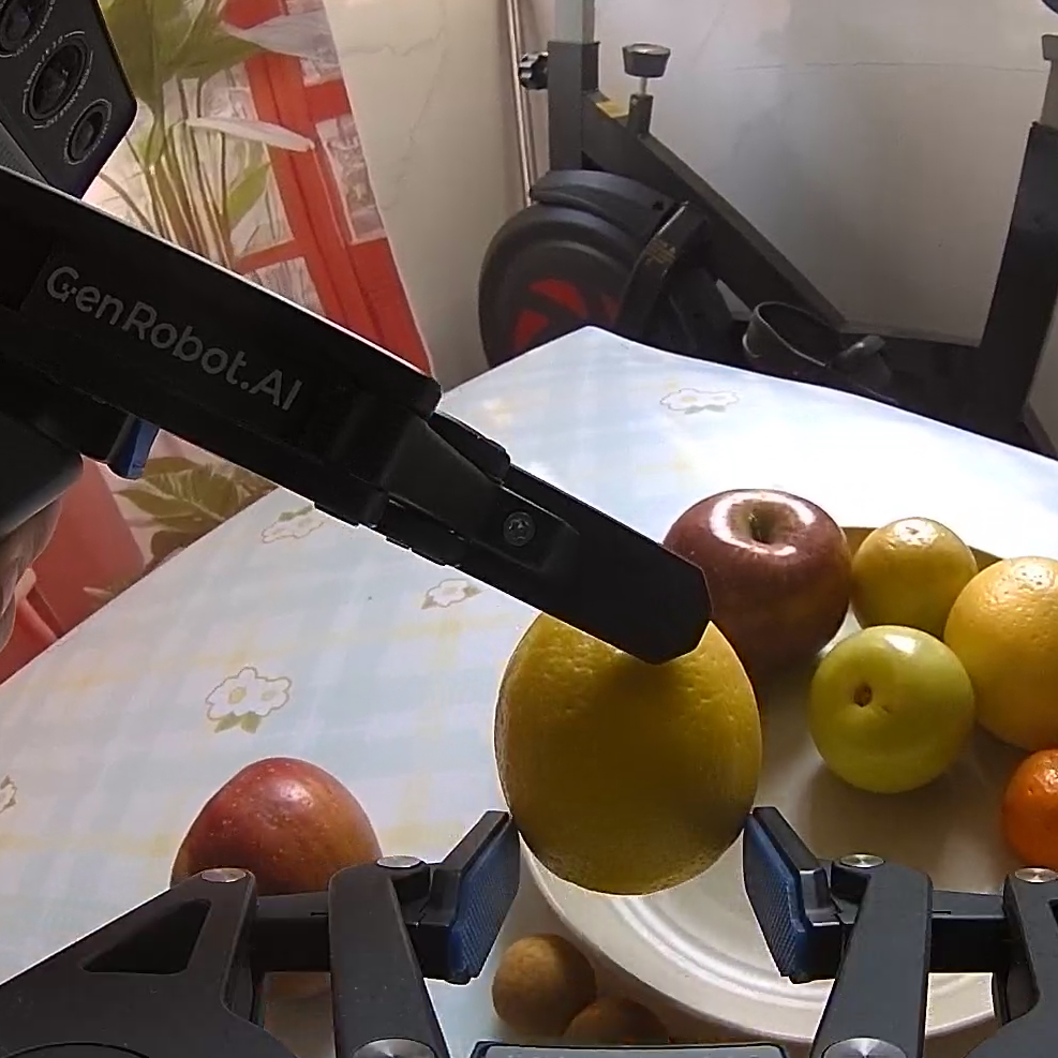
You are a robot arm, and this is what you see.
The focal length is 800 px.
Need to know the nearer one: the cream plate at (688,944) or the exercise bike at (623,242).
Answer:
the cream plate
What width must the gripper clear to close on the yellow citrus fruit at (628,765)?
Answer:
4.5 centimetres
